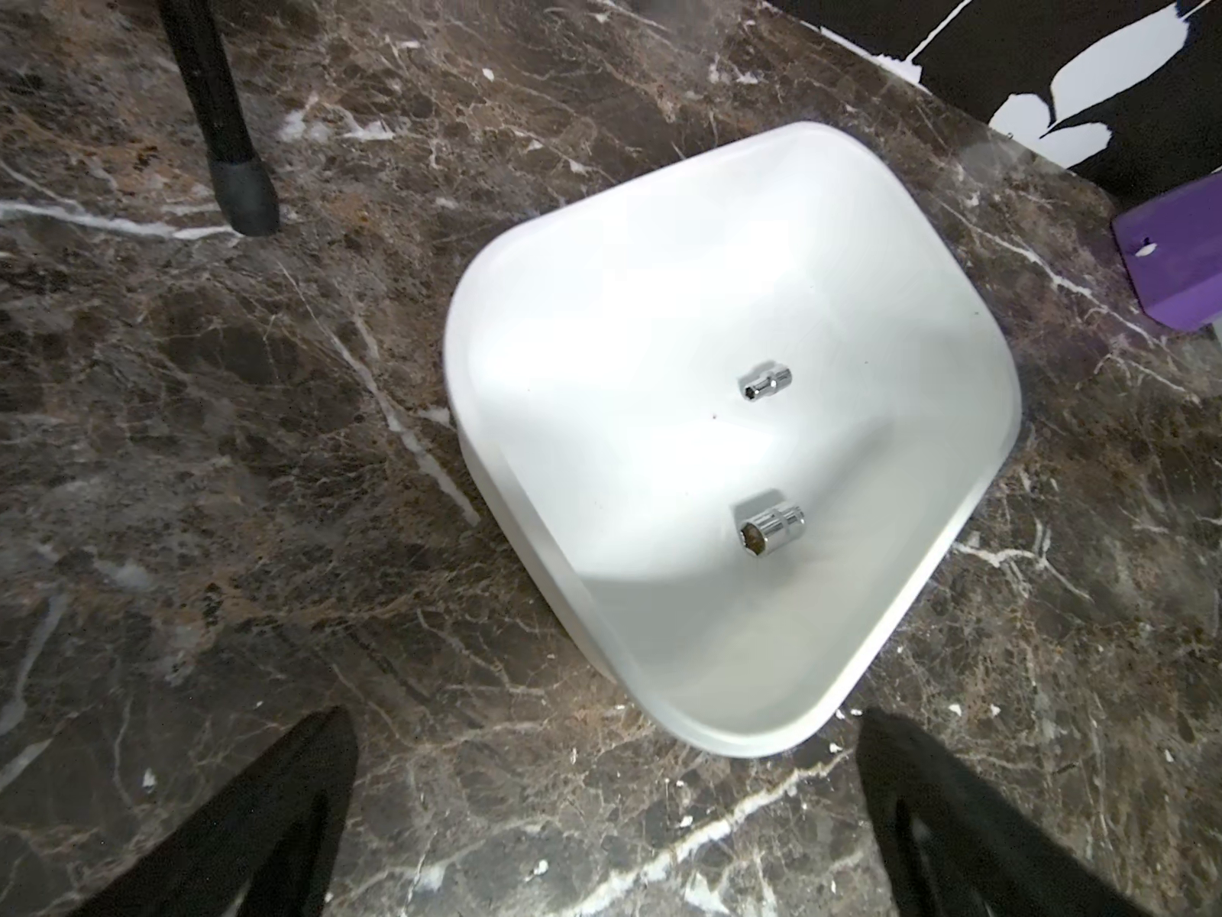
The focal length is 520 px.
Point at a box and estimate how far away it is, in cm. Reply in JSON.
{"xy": [607, 316], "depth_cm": 23.6}
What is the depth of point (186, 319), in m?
0.175
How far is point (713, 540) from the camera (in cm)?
22.4
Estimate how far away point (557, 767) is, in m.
0.178
